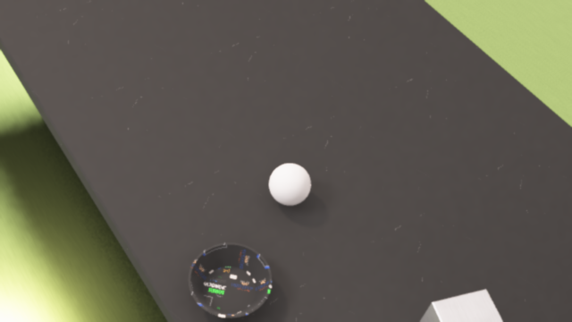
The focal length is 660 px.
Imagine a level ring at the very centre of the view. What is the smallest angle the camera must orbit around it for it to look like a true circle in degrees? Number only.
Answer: 39
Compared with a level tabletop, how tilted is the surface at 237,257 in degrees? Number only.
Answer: 60
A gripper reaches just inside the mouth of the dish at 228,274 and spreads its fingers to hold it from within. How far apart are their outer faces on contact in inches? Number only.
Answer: 2.8
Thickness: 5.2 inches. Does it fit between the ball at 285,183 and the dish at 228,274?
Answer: no
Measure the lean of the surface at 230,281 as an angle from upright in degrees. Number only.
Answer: 90
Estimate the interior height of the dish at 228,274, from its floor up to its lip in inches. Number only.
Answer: 0.8
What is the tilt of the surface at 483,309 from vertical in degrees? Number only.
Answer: 90
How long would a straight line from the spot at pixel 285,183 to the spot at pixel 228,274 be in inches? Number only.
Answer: 4.1
